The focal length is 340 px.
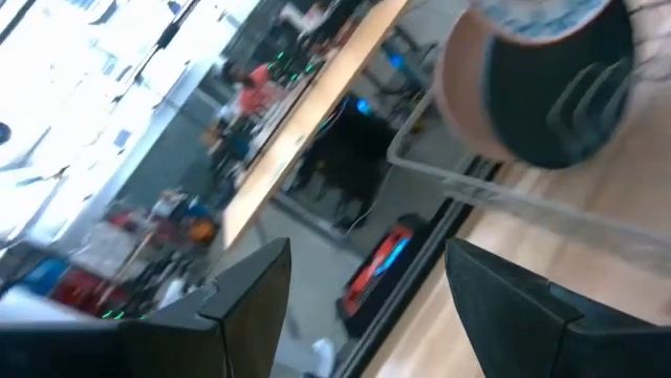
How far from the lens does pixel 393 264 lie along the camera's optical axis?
1.265 metres

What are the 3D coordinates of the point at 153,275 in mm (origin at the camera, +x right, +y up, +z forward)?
(-2478, -1118, 4519)

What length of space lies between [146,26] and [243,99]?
5.148ft

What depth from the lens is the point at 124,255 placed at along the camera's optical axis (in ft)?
14.248

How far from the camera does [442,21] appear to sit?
3.202 meters

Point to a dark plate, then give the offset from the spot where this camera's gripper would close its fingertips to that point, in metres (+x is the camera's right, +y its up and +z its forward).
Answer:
(571, 95), offset (0.234, 0.120, 0.241)

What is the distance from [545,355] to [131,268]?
523.0cm

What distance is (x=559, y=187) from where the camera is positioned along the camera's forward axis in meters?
0.382

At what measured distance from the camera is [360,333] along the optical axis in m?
1.290

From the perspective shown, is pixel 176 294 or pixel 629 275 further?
pixel 176 294

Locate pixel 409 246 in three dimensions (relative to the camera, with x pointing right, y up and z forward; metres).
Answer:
(0.264, -0.201, 1.267)

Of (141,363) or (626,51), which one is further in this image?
(626,51)

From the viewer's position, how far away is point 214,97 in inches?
131.89

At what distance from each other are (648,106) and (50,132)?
453.1 centimetres

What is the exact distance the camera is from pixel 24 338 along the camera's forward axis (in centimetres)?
3.5

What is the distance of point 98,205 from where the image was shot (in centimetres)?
388.4

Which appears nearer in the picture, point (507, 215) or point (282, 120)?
point (507, 215)

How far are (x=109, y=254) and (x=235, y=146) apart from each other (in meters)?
2.824
